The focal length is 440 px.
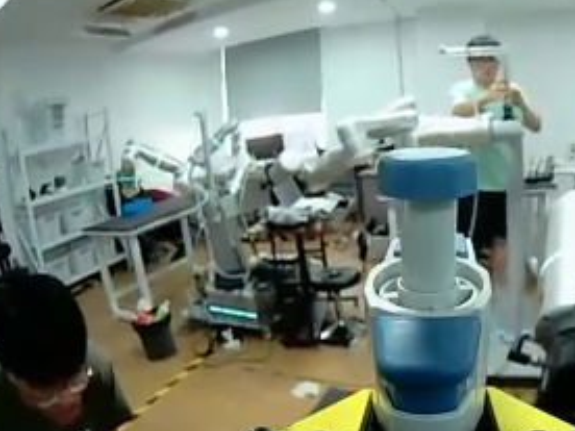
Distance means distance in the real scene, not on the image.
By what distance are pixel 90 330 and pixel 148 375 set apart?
1093 mm

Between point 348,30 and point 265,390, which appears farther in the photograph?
point 348,30

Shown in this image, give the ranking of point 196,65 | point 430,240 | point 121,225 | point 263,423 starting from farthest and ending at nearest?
point 196,65 > point 121,225 > point 263,423 > point 430,240

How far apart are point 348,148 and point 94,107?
13.721 ft

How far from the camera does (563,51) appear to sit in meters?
4.030

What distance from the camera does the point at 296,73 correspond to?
586.4 centimetres

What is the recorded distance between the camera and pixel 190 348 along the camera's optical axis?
2757 millimetres

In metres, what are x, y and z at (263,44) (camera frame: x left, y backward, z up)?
(0.454, -6.041, 2.411)

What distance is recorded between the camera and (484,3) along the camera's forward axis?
4179mm

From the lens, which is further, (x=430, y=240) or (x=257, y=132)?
(x=257, y=132)

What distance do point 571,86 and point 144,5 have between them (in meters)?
4.578

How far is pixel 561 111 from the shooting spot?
4.191 metres

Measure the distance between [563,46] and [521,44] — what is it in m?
0.493

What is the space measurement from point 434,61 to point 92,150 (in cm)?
412.0

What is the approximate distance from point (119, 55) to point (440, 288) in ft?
18.805

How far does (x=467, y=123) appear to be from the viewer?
1732mm

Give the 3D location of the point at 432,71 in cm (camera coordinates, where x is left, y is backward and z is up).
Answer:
(-163.5, -483.6, 172.3)

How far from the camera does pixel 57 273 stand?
13.248 feet

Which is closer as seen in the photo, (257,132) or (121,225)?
(121,225)

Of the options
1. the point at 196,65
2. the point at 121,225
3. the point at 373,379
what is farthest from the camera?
the point at 196,65

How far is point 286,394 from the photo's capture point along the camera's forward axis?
6.960 ft

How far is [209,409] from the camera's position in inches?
82.08

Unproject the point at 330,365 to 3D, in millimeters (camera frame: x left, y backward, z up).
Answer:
(-206, -2331, -820)
